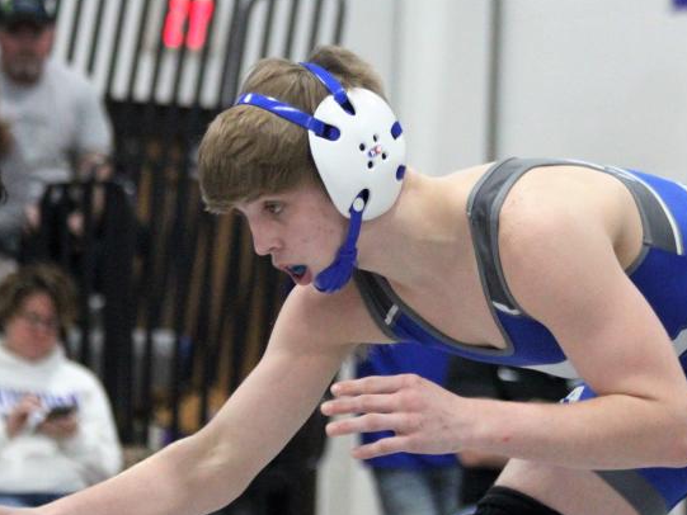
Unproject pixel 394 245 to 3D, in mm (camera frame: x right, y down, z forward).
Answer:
(72, -17, 5492)

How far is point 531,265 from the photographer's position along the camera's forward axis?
5194 mm

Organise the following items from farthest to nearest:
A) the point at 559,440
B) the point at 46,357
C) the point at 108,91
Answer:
the point at 108,91 → the point at 46,357 → the point at 559,440

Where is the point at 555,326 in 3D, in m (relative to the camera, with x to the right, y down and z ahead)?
(0.29, 0.09, 5.23)

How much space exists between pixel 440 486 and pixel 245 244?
313cm

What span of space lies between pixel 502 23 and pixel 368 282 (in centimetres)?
1114

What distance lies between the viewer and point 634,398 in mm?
5102

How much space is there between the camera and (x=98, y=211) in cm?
1224

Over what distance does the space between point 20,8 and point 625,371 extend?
23.0 ft

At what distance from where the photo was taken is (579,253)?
5.16 metres

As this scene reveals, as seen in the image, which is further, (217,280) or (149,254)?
(217,280)

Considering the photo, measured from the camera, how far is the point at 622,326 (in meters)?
5.13

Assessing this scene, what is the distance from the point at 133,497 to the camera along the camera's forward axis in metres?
5.99

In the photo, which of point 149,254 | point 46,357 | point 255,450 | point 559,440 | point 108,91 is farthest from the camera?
point 108,91

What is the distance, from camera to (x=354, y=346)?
19.9 feet

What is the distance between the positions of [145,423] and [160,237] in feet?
3.56

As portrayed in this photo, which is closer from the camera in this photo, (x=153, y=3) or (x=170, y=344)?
(x=170, y=344)

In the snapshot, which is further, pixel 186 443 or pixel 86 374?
pixel 86 374

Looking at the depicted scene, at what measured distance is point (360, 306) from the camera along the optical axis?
5.89 m

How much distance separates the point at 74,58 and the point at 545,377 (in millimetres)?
6271

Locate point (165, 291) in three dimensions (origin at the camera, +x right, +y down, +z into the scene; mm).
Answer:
(-591, 112, 12799)

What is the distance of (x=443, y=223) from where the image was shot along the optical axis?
5.49m

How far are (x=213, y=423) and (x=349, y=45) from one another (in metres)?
11.4
